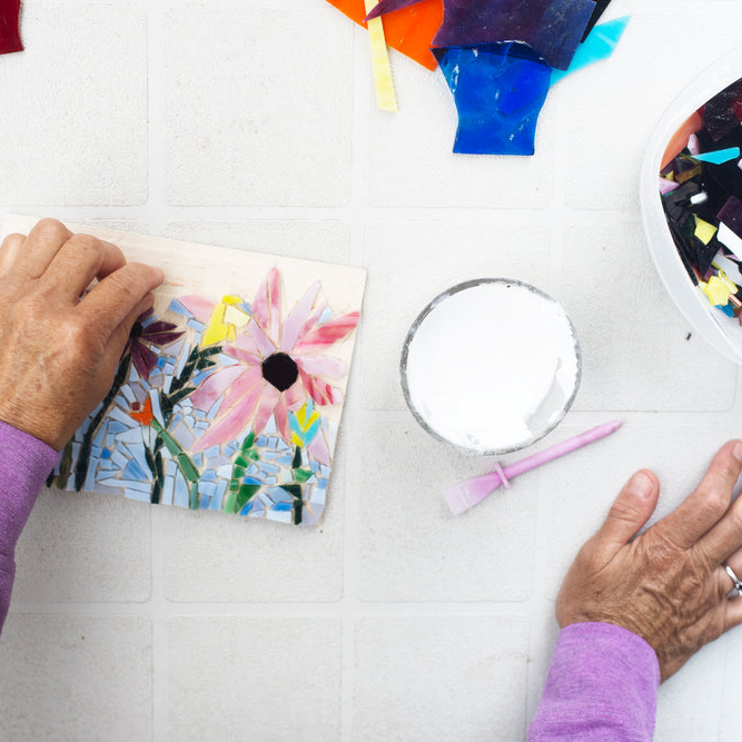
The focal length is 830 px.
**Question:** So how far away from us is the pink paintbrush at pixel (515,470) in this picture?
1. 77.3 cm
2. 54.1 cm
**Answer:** 2.

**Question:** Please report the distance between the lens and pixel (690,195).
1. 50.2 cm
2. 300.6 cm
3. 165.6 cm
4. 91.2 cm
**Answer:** 1.

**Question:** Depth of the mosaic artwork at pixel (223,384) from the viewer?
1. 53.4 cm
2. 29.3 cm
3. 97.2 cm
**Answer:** 1.

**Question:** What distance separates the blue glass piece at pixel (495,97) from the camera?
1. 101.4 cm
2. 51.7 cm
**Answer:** 2.

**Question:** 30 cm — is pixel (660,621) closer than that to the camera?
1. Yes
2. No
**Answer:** 2.

